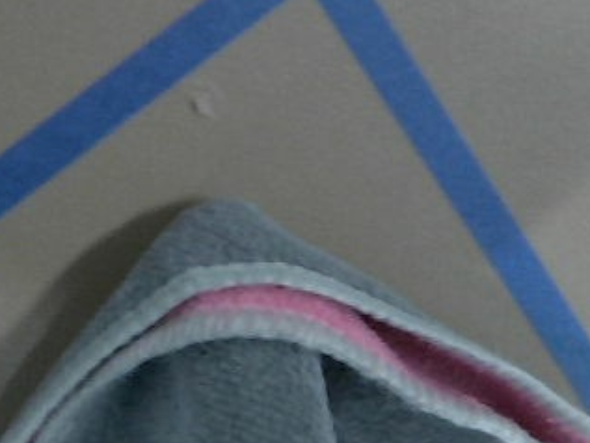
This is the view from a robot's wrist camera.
Please compare point <393, 0> and point <466, 328> and say which is nearer to the camera. Use a full sentence. Looking at point <393, 0> and point <466, 328>, the camera sits closer to point <393, 0>.
Please compare point <183, 64> and point <468, 207> and say which is nearer to the camera. Use a full sentence. Looking at point <183, 64> and point <468, 207>, the camera sits closer to point <183, 64>.
What's the length of the vector from point <121, 308> to point <280, 170>? (Unit: inches) Tell me briefly. Straight-line distance, point <121, 308> to point <280, 170>: 1.7 in.
How far off is point <280, 170> from whoever took this picture? (Unit: inches) Use a full sentence. Measured from the camera, point <280, 170> is 7.0 in away.
distance camera point <121, 308>
(Unit: inches) Use a full sentence. The camera sees point <121, 308> at a depth of 6.3 in.
Looking at this photo, what's the depth of point <19, 151>? (Unit: inches) Use a full sentence. From where the picture was taken, point <19, 151> is about 6.5 in away.
